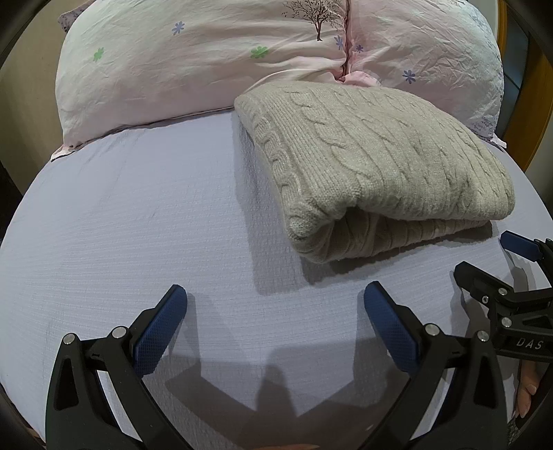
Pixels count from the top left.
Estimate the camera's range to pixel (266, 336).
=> ~9.4 cm
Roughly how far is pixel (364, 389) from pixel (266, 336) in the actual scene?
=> ~5.8 cm
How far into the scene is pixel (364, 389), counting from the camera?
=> ~7.6 cm
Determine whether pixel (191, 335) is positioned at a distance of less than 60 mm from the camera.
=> No
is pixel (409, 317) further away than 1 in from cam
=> Yes
